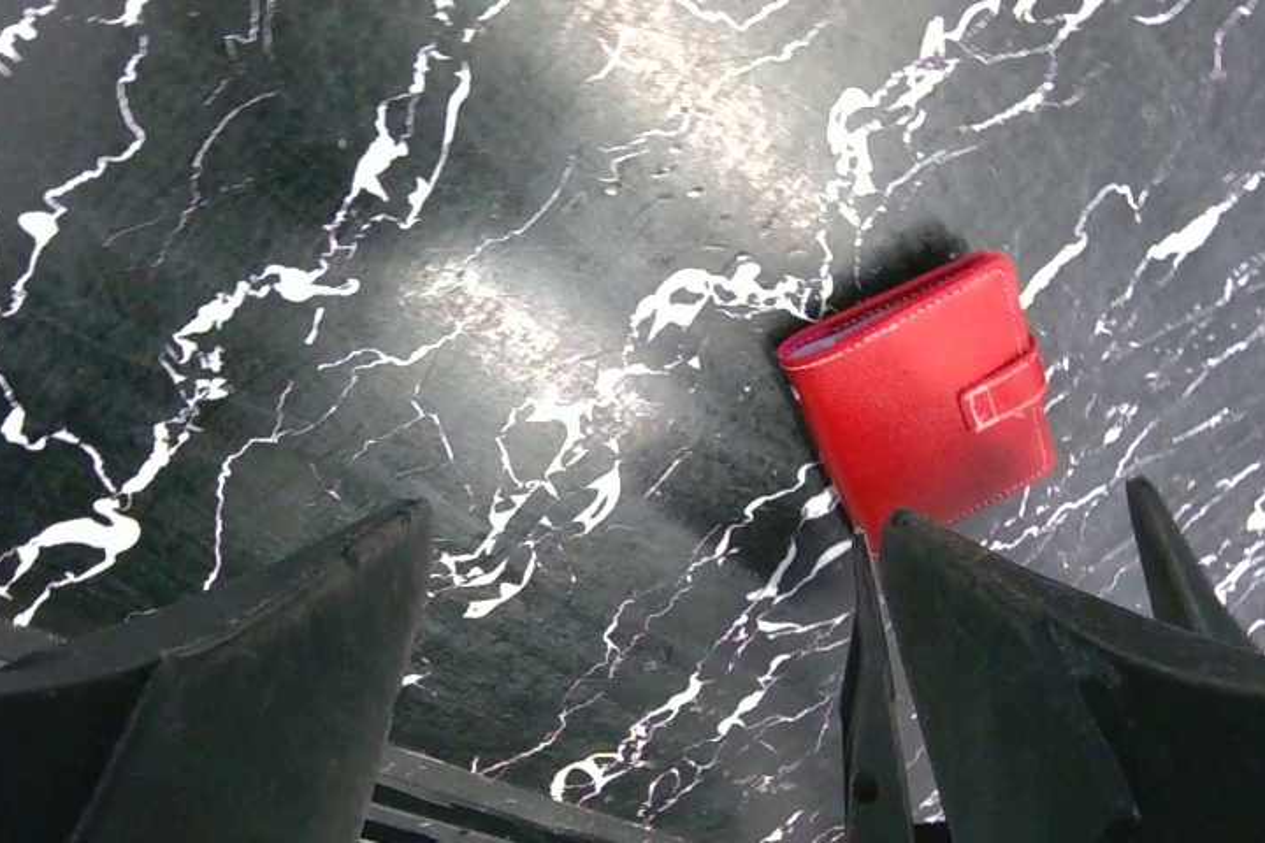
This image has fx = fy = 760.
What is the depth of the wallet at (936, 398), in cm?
25.1
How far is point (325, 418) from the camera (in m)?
0.222
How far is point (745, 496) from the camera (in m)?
0.279
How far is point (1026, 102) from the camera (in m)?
0.230
